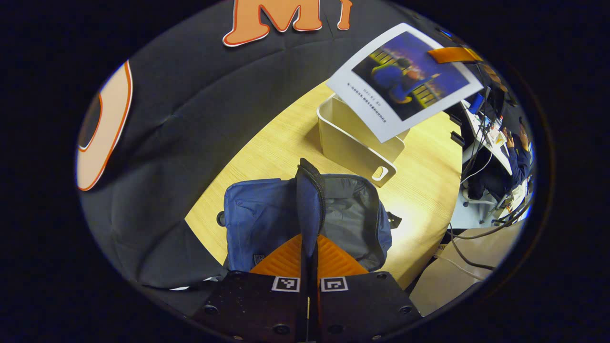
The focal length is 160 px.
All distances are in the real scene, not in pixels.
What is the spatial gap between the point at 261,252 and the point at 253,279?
28.4 centimetres

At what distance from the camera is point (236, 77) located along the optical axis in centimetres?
27.4

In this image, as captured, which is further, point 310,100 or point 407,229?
point 310,100

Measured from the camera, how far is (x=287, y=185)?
0.374 metres

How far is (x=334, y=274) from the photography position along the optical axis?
0.073m

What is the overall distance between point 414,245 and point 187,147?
0.699 meters

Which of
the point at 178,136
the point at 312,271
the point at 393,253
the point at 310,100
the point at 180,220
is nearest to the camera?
the point at 312,271

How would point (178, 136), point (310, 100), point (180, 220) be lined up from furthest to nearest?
point (310, 100) → point (180, 220) → point (178, 136)

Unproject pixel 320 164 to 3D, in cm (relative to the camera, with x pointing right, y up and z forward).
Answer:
(5.0, 3.6, 48.0)

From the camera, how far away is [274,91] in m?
0.444

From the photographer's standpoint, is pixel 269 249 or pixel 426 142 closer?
pixel 269 249

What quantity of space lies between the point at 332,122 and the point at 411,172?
0.323 m

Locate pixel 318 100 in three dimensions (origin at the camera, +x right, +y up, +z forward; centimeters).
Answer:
(6.3, 38.3, 61.9)

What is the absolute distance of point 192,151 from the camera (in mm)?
318

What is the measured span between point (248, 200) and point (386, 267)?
436mm

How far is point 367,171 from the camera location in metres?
0.393

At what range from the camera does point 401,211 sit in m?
0.374

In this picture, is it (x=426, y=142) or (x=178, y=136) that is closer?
(x=178, y=136)

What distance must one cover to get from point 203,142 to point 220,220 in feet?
0.954

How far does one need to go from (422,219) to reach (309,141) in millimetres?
485

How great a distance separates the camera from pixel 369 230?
1.060ft

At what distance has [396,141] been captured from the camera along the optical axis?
0.336 m

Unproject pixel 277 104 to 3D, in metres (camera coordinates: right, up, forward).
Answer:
(-0.105, 0.304, 0.524)
